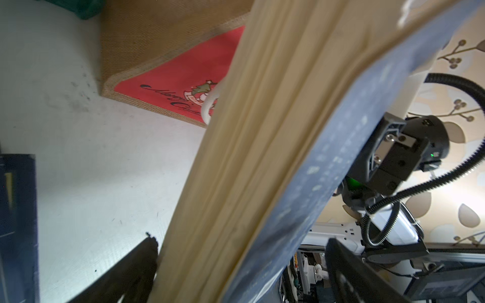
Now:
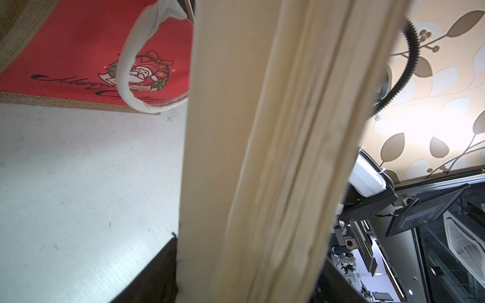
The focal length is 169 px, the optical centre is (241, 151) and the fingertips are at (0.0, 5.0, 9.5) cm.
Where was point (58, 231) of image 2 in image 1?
[124, 209]
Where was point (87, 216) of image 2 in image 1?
[144, 202]
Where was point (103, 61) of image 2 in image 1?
[193, 83]
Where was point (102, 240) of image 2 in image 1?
[149, 227]
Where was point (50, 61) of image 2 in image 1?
[160, 78]
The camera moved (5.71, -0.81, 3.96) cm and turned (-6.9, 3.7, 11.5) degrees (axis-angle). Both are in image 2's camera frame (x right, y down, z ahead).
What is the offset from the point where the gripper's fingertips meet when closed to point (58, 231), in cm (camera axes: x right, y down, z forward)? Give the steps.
In image 1: (124, 209)
Lens distortion: small
With the camera's turn undone = (124, 209) rotated by (6.9, -3.7, -11.5) degrees = (125, 212)
Shift in x = 125 - 58 = 67 px
Pixels from centre = 125 - 241 = -116 px
Depth = (focal length * move right - pixels from centre * move ahead) / shift = (169 * 5.71 - (-116) * 3.96) / 67 = (964.99 - (-459.36)) / 67 = 1424.35 / 67 = 21.3 cm
Right of the camera ≈ -23.2 cm
Down from the camera ≈ 9.4 cm
Offset = (right, down, depth) - fingertips = (-23.2, 9.4, 21.3) - (0.0, 5.0, 9.5) = (-23.2, 4.4, 11.8) cm
If I closed now, would that point be between the fingertips? no
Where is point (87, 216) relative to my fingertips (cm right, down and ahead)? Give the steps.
In image 1: (144, 202)
Lens distortion: small
With the camera's turn undone = (144, 202) rotated by (6.9, -3.7, -11.5) degrees = (143, 201)
Shift in x = 143 - 87 = 56 px
Pixels from centre = 143 - 241 = -98 px
Depth = (focal length * move right - pixels from centre * move ahead) / shift = (169 * 5.71 - (-98) * 3.96) / 56 = (964.99 - (-388.08)) / 56 = 1353.07 / 56 = 24.2 cm
Right of the camera ≈ -22.1 cm
Down from the camera ≈ 8.7 cm
Offset = (right, down, depth) - fingertips = (-22.1, 8.7, 24.2) - (0.0, 5.0, 9.5) = (-22.1, 3.7, 14.7) cm
If I closed now, would that point be between the fingertips? no
